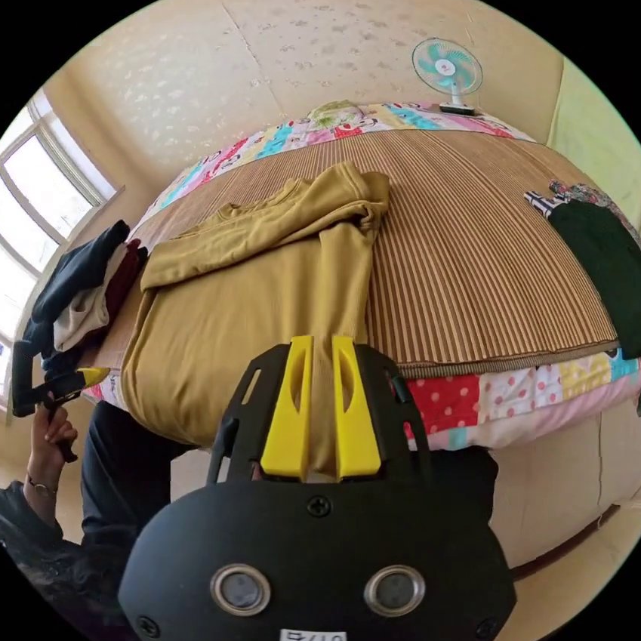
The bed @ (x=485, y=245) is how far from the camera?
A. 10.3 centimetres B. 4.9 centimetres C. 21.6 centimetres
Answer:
C. 21.6 centimetres
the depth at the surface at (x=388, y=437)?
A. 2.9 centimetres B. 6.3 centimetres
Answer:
B. 6.3 centimetres
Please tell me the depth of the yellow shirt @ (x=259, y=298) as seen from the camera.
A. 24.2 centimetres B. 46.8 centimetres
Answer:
A. 24.2 centimetres
